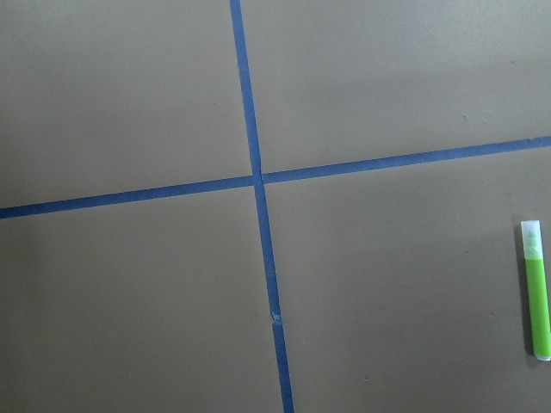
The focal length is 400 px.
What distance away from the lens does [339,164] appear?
389 millimetres

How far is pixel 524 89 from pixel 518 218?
12.6 centimetres

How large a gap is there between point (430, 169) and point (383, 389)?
218 mm

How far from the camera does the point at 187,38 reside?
389 mm

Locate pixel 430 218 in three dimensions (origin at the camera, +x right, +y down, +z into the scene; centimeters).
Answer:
(15.0, 1.0, 38.9)

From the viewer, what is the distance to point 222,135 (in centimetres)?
38.8

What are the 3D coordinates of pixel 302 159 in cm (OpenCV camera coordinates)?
(2.6, -4.8, 38.9)

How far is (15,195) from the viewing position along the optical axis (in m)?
0.387

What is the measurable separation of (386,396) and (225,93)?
333 mm

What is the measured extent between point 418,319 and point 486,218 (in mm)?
118

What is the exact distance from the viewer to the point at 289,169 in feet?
1.275

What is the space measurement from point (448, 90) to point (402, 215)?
0.130 meters

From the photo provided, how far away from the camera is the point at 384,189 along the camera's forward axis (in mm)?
389

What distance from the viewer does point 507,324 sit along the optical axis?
15.27 inches

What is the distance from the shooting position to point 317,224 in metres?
0.388

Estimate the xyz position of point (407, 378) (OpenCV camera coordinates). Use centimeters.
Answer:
(12.7, 16.4, 38.7)

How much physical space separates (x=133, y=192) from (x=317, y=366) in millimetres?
245

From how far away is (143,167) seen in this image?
1.272ft
